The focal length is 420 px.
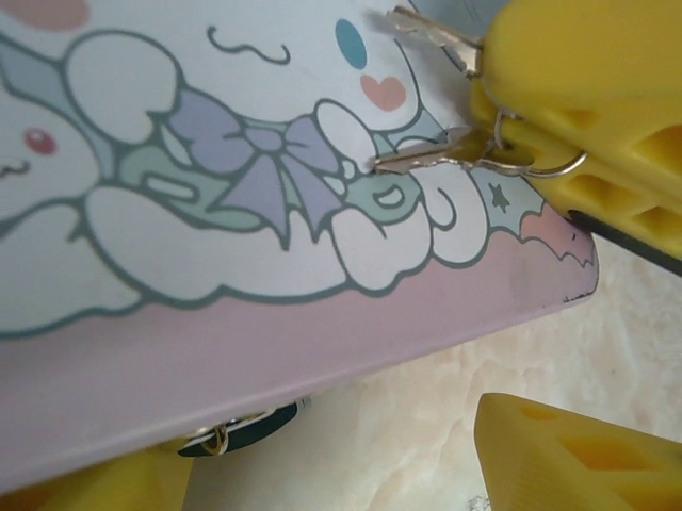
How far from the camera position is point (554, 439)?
69 millimetres

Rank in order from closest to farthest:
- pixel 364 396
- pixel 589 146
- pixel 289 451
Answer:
1. pixel 589 146
2. pixel 289 451
3. pixel 364 396

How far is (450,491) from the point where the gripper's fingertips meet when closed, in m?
0.084

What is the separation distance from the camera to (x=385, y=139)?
0.196ft

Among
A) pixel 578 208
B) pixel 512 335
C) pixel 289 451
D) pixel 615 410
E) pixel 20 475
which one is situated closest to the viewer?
pixel 20 475

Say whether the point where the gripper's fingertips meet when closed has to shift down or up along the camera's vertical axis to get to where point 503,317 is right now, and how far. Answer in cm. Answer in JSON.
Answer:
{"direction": "up", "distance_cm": 2.5}

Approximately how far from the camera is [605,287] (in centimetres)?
28.1

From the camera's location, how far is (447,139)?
70mm

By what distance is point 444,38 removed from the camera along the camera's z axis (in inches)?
2.60

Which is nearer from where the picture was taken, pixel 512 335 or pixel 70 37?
pixel 70 37

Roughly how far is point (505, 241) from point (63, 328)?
0.065 meters

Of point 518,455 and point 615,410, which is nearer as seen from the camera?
point 518,455

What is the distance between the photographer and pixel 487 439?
3.47 inches

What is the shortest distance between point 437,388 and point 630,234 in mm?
97

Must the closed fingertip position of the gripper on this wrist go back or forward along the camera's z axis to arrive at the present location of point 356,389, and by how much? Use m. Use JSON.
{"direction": "forward", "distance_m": 0.043}

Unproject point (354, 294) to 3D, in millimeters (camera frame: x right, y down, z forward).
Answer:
(2, 4, 49)

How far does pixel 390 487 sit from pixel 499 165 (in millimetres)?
110

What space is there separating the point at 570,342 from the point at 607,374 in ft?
0.136

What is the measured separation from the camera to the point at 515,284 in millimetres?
70

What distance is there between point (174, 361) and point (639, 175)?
68mm

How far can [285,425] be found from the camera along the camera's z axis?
0.388ft

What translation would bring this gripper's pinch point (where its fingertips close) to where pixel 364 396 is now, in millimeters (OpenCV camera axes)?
(9, 11, 45)

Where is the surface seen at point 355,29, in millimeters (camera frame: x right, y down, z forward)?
(3, -35, 63)

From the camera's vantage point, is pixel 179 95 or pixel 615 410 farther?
pixel 615 410

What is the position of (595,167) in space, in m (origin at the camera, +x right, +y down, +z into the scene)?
(0.042, -0.015, 0.066)

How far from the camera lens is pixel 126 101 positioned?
39 millimetres
